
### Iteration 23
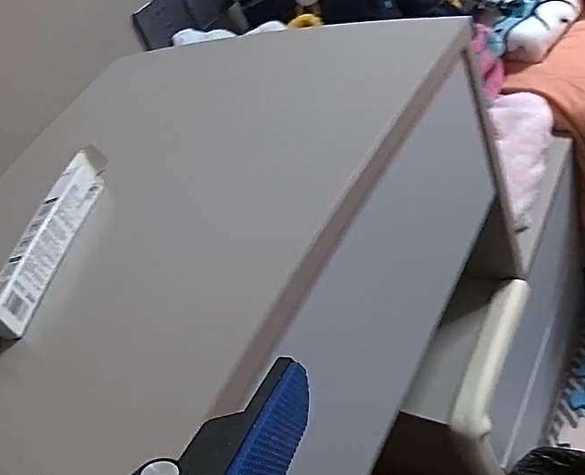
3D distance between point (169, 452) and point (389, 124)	8 in
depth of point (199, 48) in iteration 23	22 in
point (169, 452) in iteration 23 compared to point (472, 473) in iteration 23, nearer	point (169, 452) in iteration 23

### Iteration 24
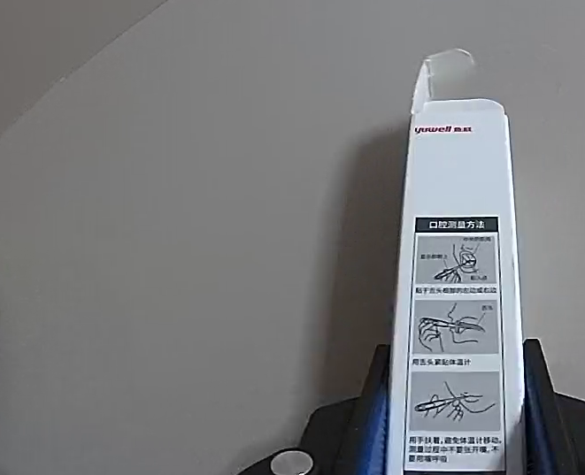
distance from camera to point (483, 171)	5 in
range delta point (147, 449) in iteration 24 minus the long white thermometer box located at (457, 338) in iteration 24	2 in
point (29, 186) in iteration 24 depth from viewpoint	10 in

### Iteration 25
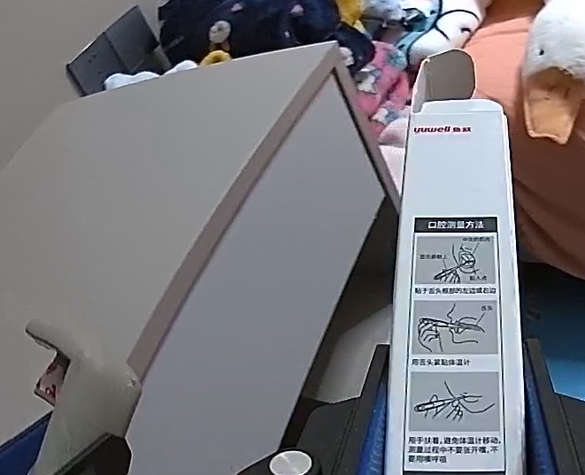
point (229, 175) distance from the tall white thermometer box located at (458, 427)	12 in

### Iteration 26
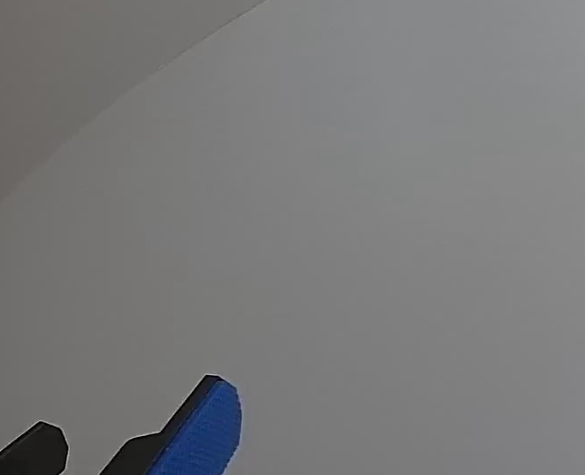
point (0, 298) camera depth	13 in

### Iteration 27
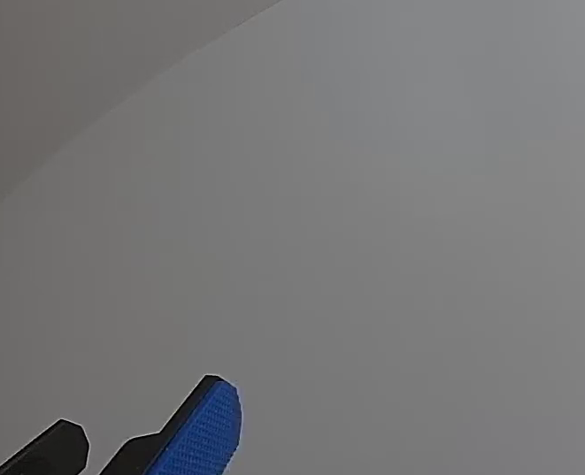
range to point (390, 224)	9 in
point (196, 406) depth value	4 in
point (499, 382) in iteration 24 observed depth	4 in
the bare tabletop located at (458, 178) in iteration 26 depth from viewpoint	9 in
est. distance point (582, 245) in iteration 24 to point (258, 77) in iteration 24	6 in
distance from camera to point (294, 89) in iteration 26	14 in
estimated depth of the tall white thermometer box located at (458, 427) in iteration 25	4 in
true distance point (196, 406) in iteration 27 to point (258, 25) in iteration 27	16 in
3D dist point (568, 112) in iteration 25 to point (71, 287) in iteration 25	25 in
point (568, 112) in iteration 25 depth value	26 in
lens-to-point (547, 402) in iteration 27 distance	6 in
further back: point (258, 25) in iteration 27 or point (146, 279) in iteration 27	point (258, 25) in iteration 27
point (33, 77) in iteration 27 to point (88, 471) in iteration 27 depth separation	7 in
